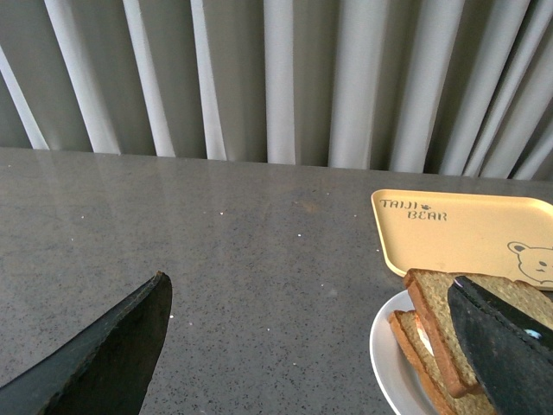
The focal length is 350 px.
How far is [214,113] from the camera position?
26.10 inches

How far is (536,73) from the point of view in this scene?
1.839ft

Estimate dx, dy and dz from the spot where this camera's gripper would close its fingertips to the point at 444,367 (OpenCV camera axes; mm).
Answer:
(123, 101, 166)

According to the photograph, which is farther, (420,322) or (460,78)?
(460,78)

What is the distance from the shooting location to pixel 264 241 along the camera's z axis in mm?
508

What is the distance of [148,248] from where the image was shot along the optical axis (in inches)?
19.44

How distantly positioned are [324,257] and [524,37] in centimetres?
46.4

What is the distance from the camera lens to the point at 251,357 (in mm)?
344

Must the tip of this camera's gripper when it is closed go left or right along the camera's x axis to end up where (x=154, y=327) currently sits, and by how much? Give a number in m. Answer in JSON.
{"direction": "left", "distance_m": 0.040}

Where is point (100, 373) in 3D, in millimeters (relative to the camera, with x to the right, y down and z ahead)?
(-34, 32, 67)

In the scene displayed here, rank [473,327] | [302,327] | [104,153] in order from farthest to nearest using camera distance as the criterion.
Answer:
[104,153]
[302,327]
[473,327]

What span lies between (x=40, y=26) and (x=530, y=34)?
33.58 inches

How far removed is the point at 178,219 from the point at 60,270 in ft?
0.586

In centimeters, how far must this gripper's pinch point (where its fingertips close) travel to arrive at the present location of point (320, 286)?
33.9

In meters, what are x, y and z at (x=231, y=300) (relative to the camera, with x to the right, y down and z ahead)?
(-0.054, 0.105, 0.408)

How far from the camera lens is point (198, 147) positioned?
0.776 meters

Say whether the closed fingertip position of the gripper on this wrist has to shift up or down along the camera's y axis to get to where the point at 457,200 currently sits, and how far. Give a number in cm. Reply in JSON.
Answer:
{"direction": "up", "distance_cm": 4.2}

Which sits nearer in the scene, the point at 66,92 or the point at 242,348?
the point at 242,348

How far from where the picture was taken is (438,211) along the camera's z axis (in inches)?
22.62

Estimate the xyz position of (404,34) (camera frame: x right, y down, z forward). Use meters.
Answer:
(0.220, -0.305, 0.587)

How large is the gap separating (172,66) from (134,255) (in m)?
0.377

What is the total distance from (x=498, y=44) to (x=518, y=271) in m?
0.358

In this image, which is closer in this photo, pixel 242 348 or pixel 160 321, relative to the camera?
pixel 160 321

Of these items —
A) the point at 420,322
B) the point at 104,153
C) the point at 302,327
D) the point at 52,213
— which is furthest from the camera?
the point at 104,153

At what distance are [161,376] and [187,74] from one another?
0.549 metres

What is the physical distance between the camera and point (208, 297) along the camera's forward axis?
0.411 meters

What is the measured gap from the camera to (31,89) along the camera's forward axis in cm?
70.0
